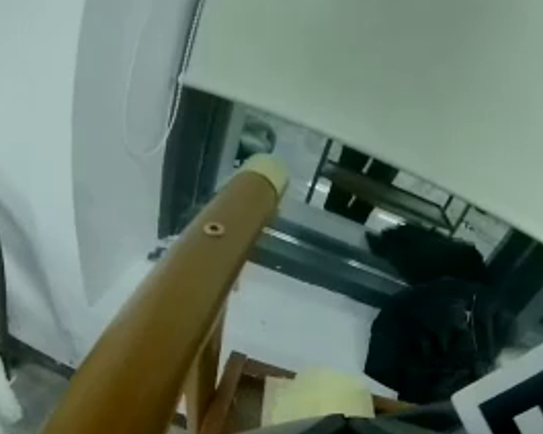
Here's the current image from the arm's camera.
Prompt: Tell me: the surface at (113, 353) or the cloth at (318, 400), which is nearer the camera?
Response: The surface at (113, 353)

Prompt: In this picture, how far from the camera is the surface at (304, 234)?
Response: Roughly 83.9 cm

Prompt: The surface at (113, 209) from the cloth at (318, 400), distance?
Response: Roughly 48.0 cm

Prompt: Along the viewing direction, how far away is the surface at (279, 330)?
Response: Roughly 59.6 cm

